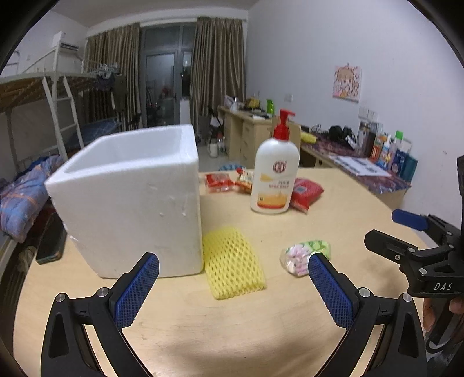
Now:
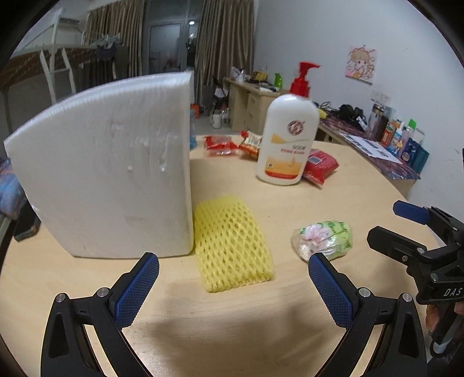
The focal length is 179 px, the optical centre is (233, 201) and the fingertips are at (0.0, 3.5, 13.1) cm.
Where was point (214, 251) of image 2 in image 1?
[219, 269]
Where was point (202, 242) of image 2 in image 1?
[210, 262]
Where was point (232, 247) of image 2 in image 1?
[233, 265]
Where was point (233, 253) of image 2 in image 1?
[234, 270]
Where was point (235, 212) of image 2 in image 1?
[234, 239]
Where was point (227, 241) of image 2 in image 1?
[229, 261]
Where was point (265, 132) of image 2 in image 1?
[254, 173]
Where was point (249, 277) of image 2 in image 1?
[247, 287]
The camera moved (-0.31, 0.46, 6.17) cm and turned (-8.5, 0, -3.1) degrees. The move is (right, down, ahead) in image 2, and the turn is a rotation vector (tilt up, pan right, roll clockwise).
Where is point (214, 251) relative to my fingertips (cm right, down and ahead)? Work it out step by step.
In image 1: (219, 269)
Lens distortion: too large to triangulate
Depth by eye ≈ 16.3 cm
Right of the camera ≈ -1.8 cm
Down from the camera ≈ 4.7 cm
From the fingertips = (right, down, depth) - fingertips = (-1.8, 4.7, 16.3) - (0.0, 3.5, 13.1) = (-1.8, 1.2, 3.2) cm
Would the fingertips close on that exact spot? no
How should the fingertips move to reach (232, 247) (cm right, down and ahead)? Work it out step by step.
In image 1: (233, 265)
Lens distortion: too large to triangulate
Depth by eye ≈ 16.8 cm
Right of the camera = (x - centre x) * depth / focal length = (232 - 233) * 16.8 / 179 = -0.1 cm
Down from the camera = (y - centre y) * depth / focal length = (247 - 201) * 16.8 / 179 = 4.3 cm
From the fingertips = (right, down, depth) - fingertips = (-0.1, 4.3, 16.8) - (0.0, 3.5, 13.1) = (-0.1, 0.8, 3.7) cm
Would the fingertips close on that exact spot? no
